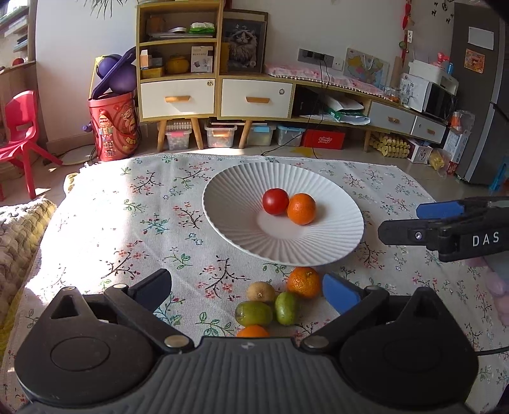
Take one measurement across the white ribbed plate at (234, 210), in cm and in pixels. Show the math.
True size ~ 20.3 cm
Edge pixels: (202, 196), (363, 231)
Size in pixels = sqrt((363 - 202)**2 + (231 - 196)**2) = 165 px
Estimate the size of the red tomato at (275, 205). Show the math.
True size ~ 3.7 cm
Edge pixels: (275, 188), (275, 215)
Size in pixels = 215 - 188 = 27 px
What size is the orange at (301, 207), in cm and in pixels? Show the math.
True size ~ 4.2 cm
Edge pixels: (301, 193), (301, 224)
Size in pixels = 224 - 193 = 31 px
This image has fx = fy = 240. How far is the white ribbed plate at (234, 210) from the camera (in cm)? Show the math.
Distance = focal length * true size / size in pixels = 240 * 20.3 / 165 = 29.5 cm
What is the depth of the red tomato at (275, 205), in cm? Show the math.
Distance = focal length * true size / size in pixels = 240 * 3.7 / 27 = 32.9 cm
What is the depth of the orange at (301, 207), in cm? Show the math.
Distance = focal length * true size / size in pixels = 240 * 4.2 / 31 = 32.5 cm
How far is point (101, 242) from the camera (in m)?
0.260
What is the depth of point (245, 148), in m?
1.292
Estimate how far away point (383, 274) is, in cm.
26.8
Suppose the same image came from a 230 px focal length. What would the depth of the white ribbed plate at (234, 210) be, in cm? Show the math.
Distance = focal length * true size / size in pixels = 230 * 20.3 / 165 = 28.3 cm
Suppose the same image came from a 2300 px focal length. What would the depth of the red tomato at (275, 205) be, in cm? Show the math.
Distance = focal length * true size / size in pixels = 2300 * 3.7 / 27 = 315.2 cm
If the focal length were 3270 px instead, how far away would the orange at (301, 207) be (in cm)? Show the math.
Distance = focal length * true size / size in pixels = 3270 * 4.2 / 31 = 443.0 cm
